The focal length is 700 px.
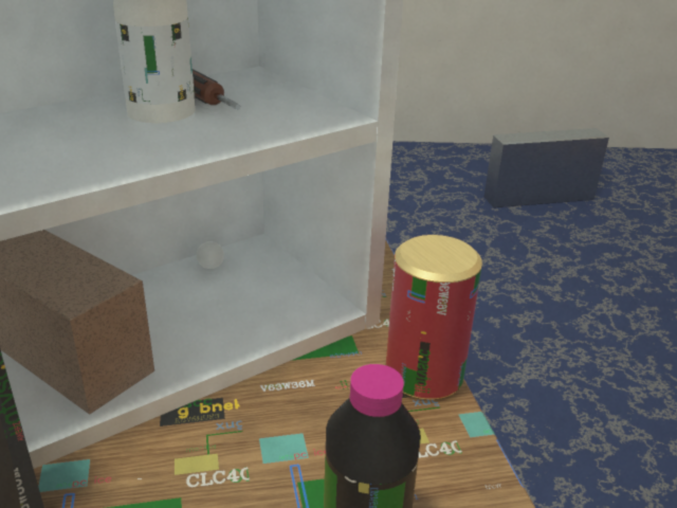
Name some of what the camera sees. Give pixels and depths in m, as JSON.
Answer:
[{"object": "bottle", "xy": [371, 445], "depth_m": 0.397}, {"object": "box", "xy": [67, 316], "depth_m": 0.481}, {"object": "can", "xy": [432, 313], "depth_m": 0.530}, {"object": "screwdriver", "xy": [211, 91], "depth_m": 0.565}]

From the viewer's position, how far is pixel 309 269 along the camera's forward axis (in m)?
0.713

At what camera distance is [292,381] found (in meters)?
0.592

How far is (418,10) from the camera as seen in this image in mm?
2808

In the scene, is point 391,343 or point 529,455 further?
point 529,455

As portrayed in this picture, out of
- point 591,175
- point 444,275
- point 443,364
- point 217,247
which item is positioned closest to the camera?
point 444,275

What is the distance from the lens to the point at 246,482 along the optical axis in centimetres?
49.8

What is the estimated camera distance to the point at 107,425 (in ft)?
1.717

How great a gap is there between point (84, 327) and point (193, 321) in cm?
14.9

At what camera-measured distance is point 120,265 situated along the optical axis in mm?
681

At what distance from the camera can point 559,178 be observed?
2552 mm

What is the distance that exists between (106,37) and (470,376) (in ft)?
4.541

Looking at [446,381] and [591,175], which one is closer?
[446,381]

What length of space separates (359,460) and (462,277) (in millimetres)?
175

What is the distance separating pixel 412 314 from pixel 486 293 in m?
1.592

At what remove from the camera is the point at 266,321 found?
0.635 m

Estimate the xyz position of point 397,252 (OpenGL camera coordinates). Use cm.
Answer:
(4.5, 0.1, -54.6)

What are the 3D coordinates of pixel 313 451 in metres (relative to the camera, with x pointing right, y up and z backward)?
(-0.019, -0.148, -0.526)
